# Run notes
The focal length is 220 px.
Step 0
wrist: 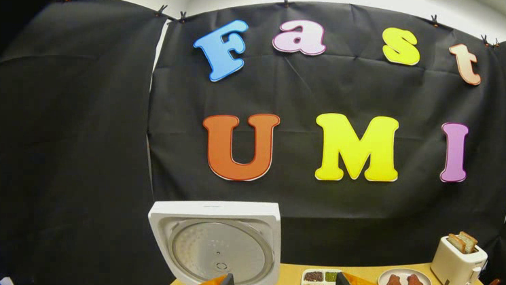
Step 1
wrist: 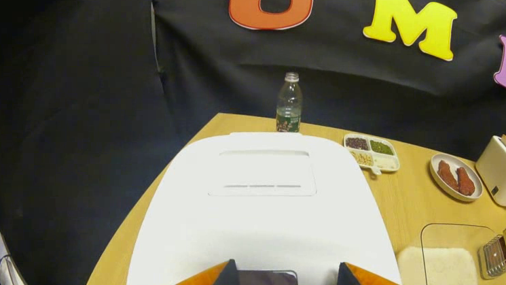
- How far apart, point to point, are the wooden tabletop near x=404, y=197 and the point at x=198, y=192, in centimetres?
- Estimated: 40 cm.
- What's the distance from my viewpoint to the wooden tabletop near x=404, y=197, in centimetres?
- About 36 cm.
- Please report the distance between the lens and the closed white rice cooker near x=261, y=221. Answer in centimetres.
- Somewhere near 18 cm.
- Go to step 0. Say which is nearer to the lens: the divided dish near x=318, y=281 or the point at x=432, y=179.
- Should be the divided dish near x=318, y=281.
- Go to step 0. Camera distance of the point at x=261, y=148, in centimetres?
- Its depth is about 84 cm.
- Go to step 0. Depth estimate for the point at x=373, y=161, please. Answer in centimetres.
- About 74 cm from the camera.
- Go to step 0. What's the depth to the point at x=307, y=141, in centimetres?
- Around 81 cm.
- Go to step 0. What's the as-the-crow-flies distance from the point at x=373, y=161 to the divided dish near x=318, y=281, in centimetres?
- Just about 54 cm.
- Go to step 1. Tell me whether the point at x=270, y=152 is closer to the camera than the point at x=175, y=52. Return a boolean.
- True
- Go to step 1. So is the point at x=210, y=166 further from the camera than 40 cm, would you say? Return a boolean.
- False
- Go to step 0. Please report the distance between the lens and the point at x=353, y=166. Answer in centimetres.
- The depth is 76 cm.
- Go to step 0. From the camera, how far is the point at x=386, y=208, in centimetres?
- 68 cm.
